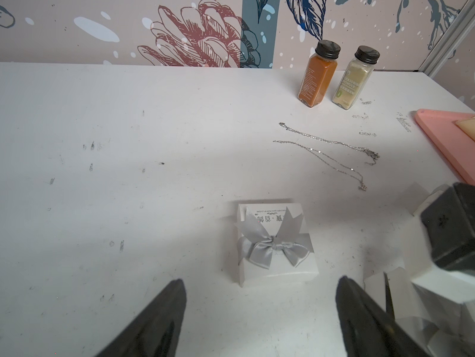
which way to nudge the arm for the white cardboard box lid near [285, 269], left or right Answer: right
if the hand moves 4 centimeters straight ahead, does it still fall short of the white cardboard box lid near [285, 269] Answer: Yep
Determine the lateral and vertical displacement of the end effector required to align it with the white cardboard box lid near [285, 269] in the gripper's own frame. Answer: 2.3 centimeters to the right, then 7.2 centimeters down
